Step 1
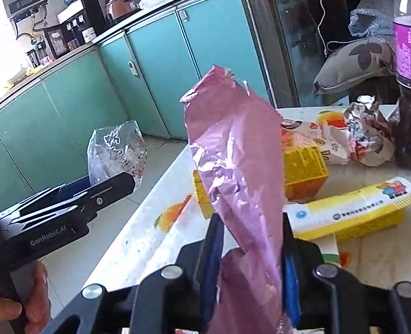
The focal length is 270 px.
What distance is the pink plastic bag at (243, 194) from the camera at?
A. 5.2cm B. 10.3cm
B. 10.3cm
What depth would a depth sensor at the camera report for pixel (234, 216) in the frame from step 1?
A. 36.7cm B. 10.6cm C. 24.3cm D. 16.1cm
B. 10.6cm
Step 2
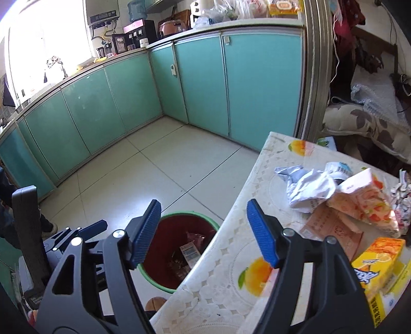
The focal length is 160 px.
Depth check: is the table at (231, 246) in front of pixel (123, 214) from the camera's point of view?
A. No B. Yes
B. Yes
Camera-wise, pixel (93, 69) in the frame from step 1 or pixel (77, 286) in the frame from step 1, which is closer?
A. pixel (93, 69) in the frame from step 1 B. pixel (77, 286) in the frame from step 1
B. pixel (77, 286) in the frame from step 1
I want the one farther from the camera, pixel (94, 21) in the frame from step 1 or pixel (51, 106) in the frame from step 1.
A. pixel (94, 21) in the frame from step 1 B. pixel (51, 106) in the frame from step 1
A. pixel (94, 21) in the frame from step 1
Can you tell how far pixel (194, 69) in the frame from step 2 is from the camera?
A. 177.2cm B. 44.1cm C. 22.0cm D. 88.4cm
D. 88.4cm
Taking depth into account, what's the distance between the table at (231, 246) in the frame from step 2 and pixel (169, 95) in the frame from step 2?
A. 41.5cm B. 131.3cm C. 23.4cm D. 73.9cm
B. 131.3cm
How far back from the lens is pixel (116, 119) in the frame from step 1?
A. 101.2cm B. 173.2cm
B. 173.2cm
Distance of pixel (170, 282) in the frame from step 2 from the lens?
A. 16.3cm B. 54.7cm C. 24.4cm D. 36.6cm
D. 36.6cm
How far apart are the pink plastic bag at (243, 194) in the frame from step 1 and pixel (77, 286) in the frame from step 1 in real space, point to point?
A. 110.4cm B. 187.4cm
A. 110.4cm
